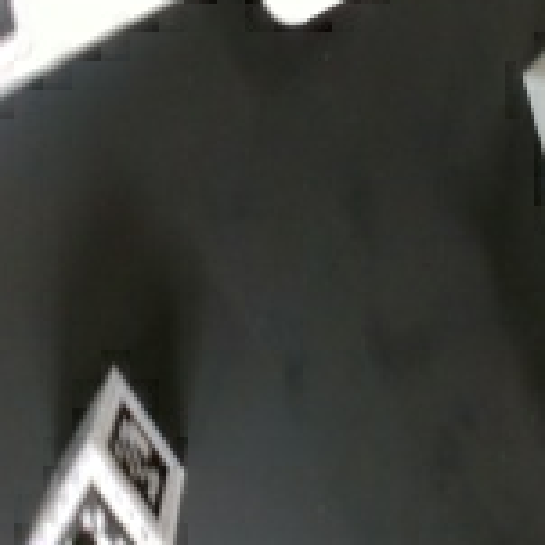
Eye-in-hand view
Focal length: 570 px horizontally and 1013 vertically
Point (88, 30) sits 15 cm from the camera.
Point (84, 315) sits 19 cm from the camera.
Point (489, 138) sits 18 cm from the camera.
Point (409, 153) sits 18 cm from the camera.
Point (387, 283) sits 19 cm from the camera.
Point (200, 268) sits 19 cm from the camera.
